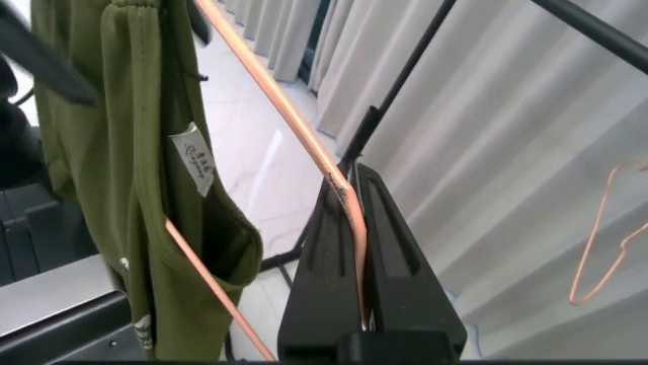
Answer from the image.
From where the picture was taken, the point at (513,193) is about 46.5 inches away.
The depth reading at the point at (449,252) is 56.4 inches.
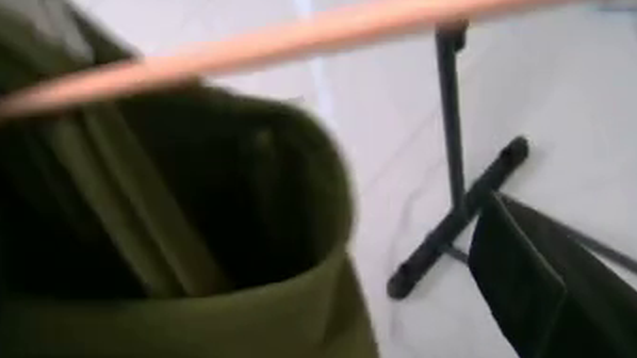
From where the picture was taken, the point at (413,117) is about 56.0 inches away.
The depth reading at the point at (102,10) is 75.6 inches.
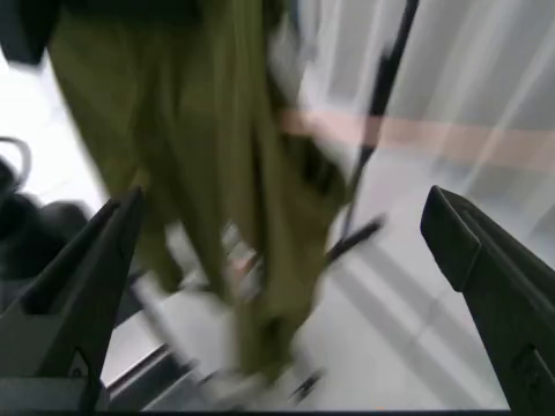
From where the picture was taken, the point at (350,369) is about 42.9 inches away.
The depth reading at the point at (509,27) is 44.1 inches.
